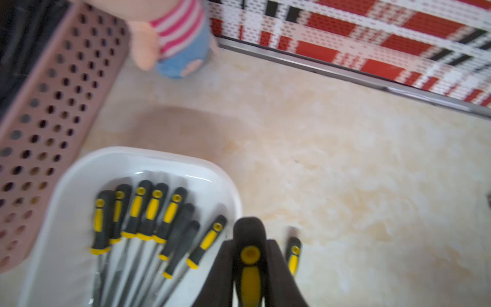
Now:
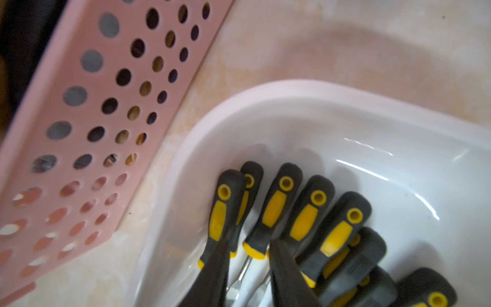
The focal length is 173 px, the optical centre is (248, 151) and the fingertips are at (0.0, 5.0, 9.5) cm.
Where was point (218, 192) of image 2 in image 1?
[96, 204]
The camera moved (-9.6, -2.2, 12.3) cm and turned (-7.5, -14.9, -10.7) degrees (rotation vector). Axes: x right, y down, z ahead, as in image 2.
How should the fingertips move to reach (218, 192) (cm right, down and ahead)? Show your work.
Same point in image 1: (96, 204)
Lens distortion: small
Without the rotation = (96, 204) rotated by (7.5, 14.9, 10.7) degrees = (160, 154)
Parallax in x = 160 - 218 = -58 px
Pixels from centre = 160 - 248 = -88 px
Depth = (focal length * move right - pixels from centre * move ahead) / parallax = (173 * (-9.6) - (-88) * 12.3) / (-58) = (-1660.8 - (-1082.4)) / (-58) = -578.4 / (-58) = 10.0 cm
Right of the camera: about -1.7 cm
Down from the camera: about 2.2 cm
Offset = (right, down, depth) - fingertips = (-1.7, 2.2, 10.0) - (0.0, 5.0, 9.5) = (-1.7, -2.8, 0.5) cm
Would closing now pinch that exact spot? no
